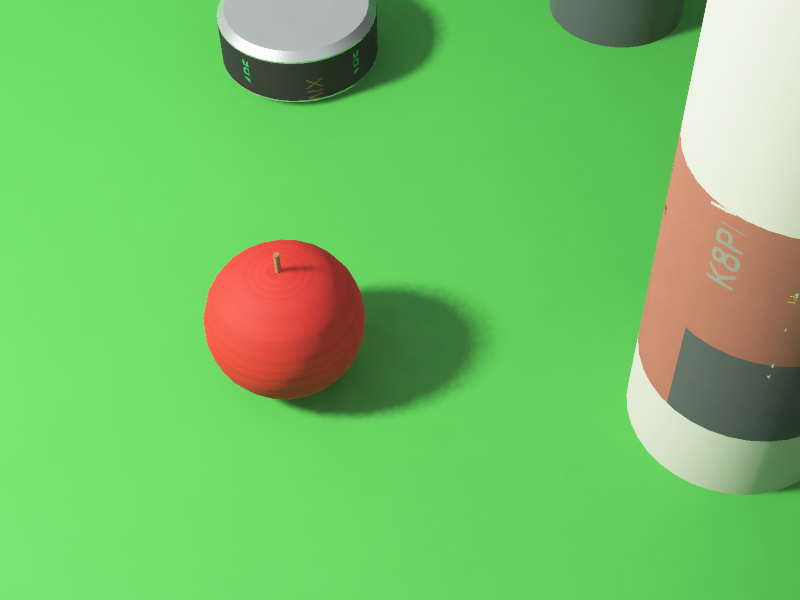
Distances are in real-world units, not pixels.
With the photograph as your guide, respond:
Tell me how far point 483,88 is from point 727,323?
0.28 metres

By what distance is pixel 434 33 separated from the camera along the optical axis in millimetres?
723

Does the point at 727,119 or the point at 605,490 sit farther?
the point at 605,490

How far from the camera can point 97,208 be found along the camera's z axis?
0.64 m

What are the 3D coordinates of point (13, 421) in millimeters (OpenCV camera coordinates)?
(-168, 53, 561)

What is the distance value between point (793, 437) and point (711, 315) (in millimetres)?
76

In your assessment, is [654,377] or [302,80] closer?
[654,377]

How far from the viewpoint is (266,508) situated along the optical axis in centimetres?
53.2

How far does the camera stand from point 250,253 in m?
0.54

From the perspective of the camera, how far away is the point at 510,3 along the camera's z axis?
739mm

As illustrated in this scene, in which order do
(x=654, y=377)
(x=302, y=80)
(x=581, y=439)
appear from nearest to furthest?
(x=654, y=377) < (x=581, y=439) < (x=302, y=80)

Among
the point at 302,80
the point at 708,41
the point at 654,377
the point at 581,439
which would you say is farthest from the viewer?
the point at 302,80

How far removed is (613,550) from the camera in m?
0.52

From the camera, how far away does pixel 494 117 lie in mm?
679

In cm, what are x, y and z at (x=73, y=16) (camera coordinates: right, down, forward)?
(-18.6, -16.2, 73.8)

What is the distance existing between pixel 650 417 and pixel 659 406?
0.042ft

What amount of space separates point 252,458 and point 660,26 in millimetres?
339

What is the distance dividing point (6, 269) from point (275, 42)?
6.99 inches

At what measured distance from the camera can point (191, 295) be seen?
605 mm

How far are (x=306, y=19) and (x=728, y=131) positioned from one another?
327mm

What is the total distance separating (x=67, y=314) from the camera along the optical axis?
59.9cm

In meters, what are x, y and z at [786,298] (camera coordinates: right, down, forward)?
(0.130, -0.001, 0.436)

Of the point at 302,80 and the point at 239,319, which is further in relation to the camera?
the point at 302,80
